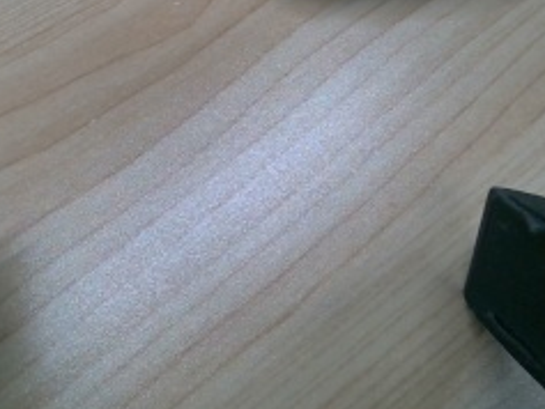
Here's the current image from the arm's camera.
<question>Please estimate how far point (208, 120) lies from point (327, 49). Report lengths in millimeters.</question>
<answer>36 mm</answer>
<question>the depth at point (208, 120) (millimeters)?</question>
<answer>112 mm</answer>
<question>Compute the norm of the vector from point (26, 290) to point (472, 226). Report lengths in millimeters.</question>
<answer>92 mm</answer>
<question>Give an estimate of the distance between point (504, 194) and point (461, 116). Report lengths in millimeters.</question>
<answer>41 mm</answer>
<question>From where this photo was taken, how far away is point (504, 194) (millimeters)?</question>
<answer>86 mm</answer>
